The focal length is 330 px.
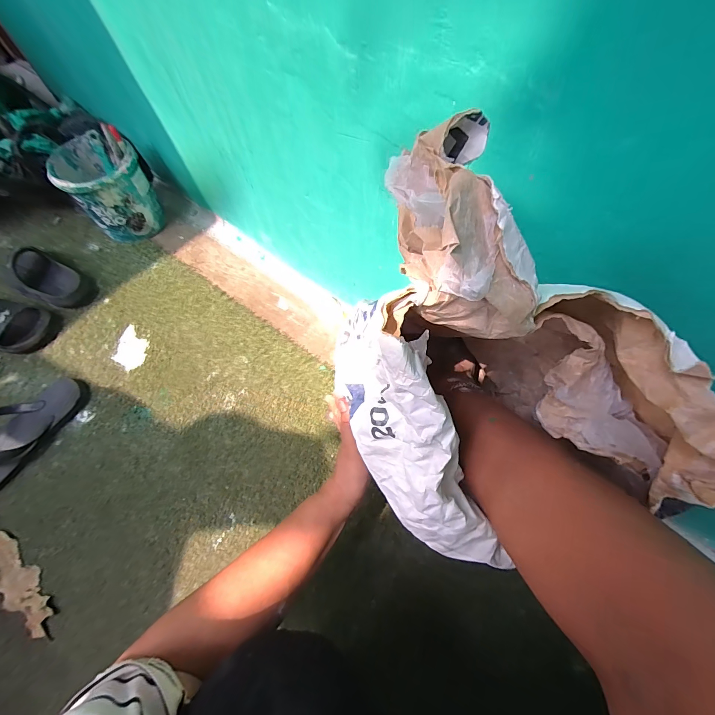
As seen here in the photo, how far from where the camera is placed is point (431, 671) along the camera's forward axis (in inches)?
16.71

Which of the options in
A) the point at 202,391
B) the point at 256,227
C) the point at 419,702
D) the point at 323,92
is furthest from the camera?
the point at 256,227

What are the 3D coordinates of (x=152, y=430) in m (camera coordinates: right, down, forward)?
(-0.380, 0.136, 0.611)

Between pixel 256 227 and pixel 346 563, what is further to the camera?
pixel 256 227

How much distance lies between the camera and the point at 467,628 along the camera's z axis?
0.440m

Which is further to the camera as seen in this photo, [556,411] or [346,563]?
[346,563]

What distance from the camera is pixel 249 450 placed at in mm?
578

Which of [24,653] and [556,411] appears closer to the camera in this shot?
[556,411]

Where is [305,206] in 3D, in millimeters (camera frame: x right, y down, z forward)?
(-83, -239, 521)

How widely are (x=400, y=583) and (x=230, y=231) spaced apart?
816 millimetres

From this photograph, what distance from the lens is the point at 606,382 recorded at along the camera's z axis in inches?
8.00

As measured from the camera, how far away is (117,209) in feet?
2.372

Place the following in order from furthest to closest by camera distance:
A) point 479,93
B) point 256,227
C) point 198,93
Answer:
1. point 256,227
2. point 198,93
3. point 479,93

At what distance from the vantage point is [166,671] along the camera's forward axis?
0.809 ft

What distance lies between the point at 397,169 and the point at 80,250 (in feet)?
3.108

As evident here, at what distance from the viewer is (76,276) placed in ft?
2.552

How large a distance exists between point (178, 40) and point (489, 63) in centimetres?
44.0

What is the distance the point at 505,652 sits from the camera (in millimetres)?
420

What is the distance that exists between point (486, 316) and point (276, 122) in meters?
0.420

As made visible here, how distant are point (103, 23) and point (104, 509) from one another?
79.1cm

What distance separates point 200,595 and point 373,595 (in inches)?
10.77

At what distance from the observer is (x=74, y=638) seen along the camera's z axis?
1.643 ft

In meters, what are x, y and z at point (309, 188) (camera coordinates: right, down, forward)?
(-0.070, -0.247, 0.481)
